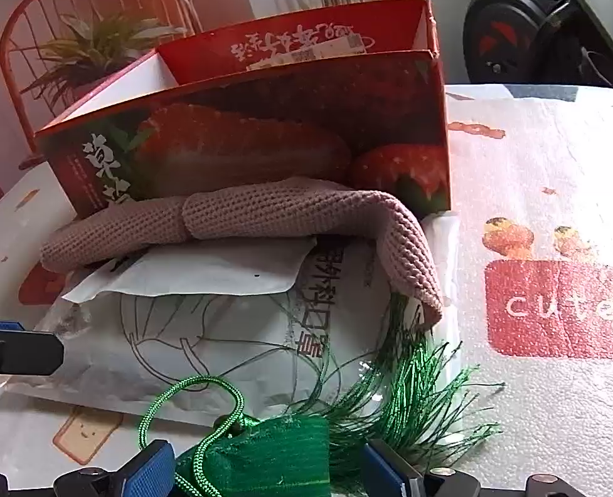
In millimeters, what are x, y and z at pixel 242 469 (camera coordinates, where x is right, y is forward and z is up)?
(-19, 130, -67)

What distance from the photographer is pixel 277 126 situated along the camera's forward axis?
11.45 inches

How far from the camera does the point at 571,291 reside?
253mm

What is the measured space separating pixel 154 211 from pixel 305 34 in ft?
0.899

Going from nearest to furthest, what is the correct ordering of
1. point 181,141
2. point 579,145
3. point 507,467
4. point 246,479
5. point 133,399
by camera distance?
point 246,479, point 507,467, point 133,399, point 181,141, point 579,145

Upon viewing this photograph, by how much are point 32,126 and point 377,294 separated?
36.04 inches

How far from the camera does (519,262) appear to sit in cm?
28.1

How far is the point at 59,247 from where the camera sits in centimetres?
32.0

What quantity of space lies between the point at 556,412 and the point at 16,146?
1056mm

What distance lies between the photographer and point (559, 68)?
940mm

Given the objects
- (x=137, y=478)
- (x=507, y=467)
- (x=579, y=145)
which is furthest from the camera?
(x=579, y=145)

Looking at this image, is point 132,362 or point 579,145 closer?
point 132,362

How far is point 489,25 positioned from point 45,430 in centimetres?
132.1

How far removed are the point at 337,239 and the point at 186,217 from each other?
0.320 feet

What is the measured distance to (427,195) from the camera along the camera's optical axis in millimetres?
298

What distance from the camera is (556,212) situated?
12.36 inches

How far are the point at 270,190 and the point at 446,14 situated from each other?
1.320 metres

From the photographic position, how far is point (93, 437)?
0.794 ft

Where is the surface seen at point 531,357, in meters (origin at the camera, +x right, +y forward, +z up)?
(0.120, 0.223, -0.052)

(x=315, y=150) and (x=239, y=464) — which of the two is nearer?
(x=239, y=464)

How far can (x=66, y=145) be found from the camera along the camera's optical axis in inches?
13.15

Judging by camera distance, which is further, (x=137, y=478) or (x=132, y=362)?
(x=132, y=362)

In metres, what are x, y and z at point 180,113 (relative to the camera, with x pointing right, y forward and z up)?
(-0.081, 0.298, 0.093)
